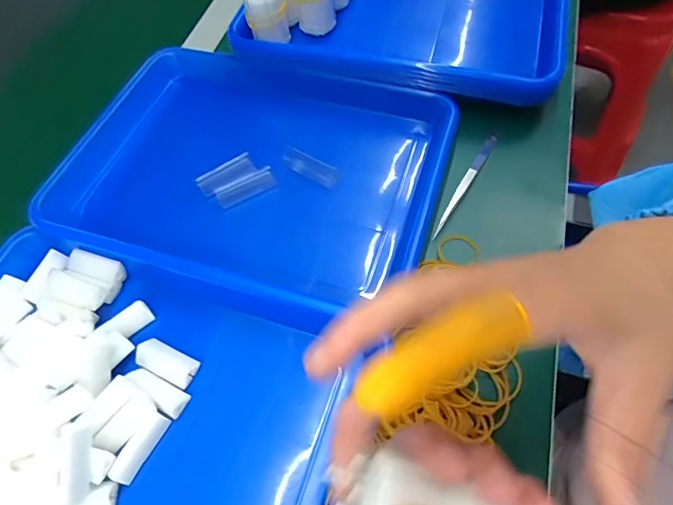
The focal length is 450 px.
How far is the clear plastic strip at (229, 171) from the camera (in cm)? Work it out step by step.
Edge pixels: (200, 189), (250, 160)
Real size ≈ 5.3 cm
Size in the image = √((250 - 200)² + (189 - 160)²) = 58 px
Depth = focal length × real size / size in the image = 450 × 5.3 / 58 = 41.1 cm
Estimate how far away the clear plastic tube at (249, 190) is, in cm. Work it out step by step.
Edge pixels: (217, 201), (273, 175)
Real size ≈ 5.6 cm
Size in the image = √((273 - 217)² + (201 - 175)²) = 62 px
Depth = focal length × real size / size in the image = 450 × 5.6 / 62 = 40.6 cm
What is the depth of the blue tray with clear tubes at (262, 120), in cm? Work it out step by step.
Edge pixels: (64, 157), (426, 241)
Real size ≈ 34.8 cm
Size in the image = √((426 - 64)² + (241 - 157)²) = 372 px
Depth = focal length × real size / size in the image = 450 × 34.8 / 372 = 42.1 cm
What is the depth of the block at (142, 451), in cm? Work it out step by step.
Edge pixels: (161, 414), (115, 482)
Real size ≈ 5.5 cm
Size in the image = √((161 - 115)² + (482 - 414)²) = 82 px
Depth = focal length × real size / size in the image = 450 × 5.5 / 82 = 30.2 cm
